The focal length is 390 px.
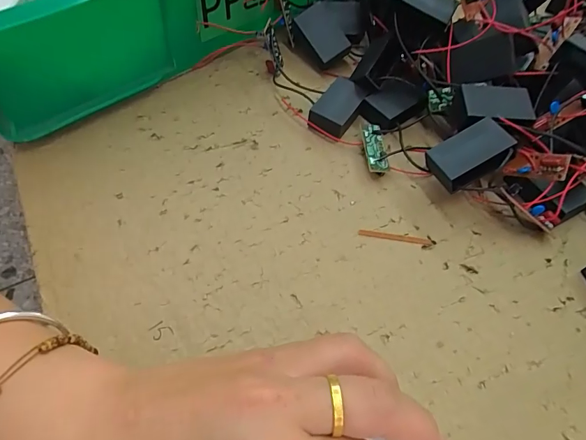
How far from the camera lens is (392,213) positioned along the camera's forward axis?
0.887 feet

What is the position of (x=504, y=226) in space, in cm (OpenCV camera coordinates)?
(14.4, 0.5, 26.8)

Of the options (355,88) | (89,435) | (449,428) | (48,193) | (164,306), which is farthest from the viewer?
(355,88)

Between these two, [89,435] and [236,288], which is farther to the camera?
[236,288]

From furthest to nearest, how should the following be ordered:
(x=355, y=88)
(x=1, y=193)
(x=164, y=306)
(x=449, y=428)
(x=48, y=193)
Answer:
1. (x=1, y=193)
2. (x=355, y=88)
3. (x=48, y=193)
4. (x=164, y=306)
5. (x=449, y=428)

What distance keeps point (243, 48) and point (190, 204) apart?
0.555 feet

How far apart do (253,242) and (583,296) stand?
0.208 meters

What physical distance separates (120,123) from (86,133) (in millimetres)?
25

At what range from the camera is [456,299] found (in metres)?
0.238

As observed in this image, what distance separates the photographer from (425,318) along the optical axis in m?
0.231

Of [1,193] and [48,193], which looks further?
[1,193]

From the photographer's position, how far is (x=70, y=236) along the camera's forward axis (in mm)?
251

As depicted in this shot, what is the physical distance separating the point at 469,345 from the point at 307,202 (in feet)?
0.434

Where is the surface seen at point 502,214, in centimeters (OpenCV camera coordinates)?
(14.5, -0.4, 27.2)

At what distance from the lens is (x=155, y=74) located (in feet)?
1.035

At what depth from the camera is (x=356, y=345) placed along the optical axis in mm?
157

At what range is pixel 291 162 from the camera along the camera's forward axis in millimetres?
290

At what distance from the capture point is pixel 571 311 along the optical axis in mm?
237

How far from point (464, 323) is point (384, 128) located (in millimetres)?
149

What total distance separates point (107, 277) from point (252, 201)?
102 mm

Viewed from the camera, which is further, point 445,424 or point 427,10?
point 427,10

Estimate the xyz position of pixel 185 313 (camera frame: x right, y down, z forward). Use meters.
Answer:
(-0.062, 0.054, 0.226)

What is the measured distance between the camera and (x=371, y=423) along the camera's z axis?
0.428ft
